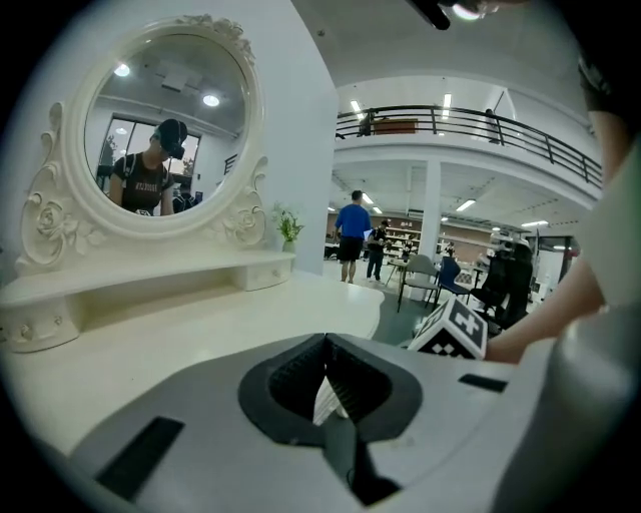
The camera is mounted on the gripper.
Question: What's the range from the camera to point column 412, row 225 in inches?
Answer: 152.0

Question: Estimate the distance from the camera to the tabletop at column 201, row 332. In inches, please.
Answer: 7.8

Question: Check: point column 271, row 185 nearer than 8 inches to camera? (yes/no)
Answer: No

Question: What's the z-distance of point column 232, row 184 from the camera in inches?
Answer: 15.0

Question: Which has the larger depth value, point column 293, row 286 or point column 195, row 260?
Answer: point column 293, row 286

Question: How far would I have to move to get from point column 293, row 286 to the tabletop at column 201, row 332 in a straight line in inches?
Answer: 11.6

Question: Taking depth into account, what's the distance between point column 285, row 186 and point column 412, row 225 in inches?
Answer: 168.3

